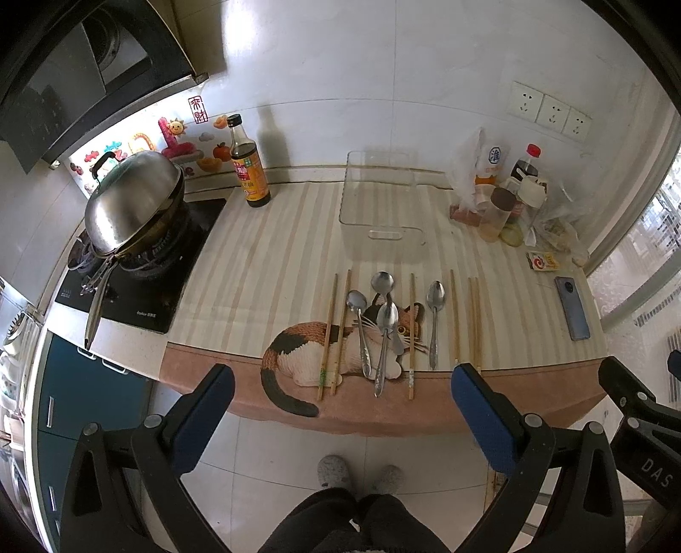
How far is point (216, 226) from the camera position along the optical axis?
0.585 metres

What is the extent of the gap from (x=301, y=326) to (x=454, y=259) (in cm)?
33.4

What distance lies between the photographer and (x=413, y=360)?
40.1 cm

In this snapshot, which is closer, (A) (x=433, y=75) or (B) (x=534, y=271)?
(A) (x=433, y=75)

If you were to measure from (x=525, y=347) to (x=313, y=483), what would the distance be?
999 mm

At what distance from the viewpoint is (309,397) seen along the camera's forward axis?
381mm

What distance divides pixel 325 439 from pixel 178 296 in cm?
86.9

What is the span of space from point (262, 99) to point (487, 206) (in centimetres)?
55.4

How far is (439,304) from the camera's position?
1.454ft

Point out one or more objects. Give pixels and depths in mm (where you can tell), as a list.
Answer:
- sauce bottle (249, 168): 509 mm
- clear plastic bin (381, 204)
- lidded wok (132, 204): 379 mm

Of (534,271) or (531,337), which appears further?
(534,271)

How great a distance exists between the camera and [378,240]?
1.471ft

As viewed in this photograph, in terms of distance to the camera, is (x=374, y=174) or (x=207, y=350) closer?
(x=207, y=350)

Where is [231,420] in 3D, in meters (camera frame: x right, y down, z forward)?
(-0.525, 0.626, 1.051)

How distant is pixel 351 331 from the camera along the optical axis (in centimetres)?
43.6

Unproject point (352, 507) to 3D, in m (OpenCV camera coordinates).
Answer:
(0.034, 0.673, 0.595)

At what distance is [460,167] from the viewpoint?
48.5cm

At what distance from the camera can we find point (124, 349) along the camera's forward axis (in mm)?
422
